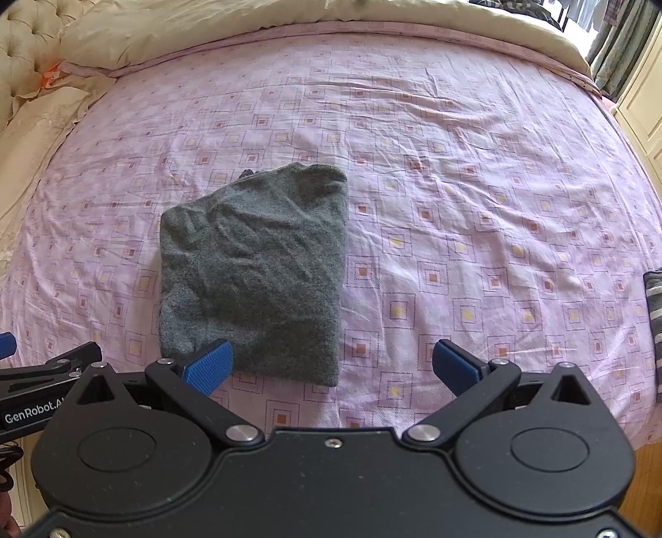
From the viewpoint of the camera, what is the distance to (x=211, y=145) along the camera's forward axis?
18.52 inches

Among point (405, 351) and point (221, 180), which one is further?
point (221, 180)

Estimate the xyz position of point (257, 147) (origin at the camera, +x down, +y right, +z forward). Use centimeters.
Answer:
(-20.2, -12.7, 46.1)

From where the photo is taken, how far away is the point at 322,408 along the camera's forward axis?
313 mm

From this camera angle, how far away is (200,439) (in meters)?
0.052

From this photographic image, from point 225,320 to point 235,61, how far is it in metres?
0.654

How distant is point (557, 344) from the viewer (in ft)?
1.027

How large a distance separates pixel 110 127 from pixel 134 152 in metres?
0.197

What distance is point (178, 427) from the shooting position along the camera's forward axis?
0.055m

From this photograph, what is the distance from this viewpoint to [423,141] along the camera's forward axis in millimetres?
453

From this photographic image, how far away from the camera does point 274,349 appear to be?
0.305 meters

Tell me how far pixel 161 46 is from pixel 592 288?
1159mm

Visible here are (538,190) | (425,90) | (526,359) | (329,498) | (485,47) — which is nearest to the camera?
(329,498)

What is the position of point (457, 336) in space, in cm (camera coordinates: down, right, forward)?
(7.3, 14.1, 33.1)

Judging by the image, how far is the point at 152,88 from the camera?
590mm

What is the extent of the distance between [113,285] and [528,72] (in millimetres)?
1032

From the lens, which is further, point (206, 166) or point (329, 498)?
point (206, 166)

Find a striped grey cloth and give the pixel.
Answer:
[653, 323]
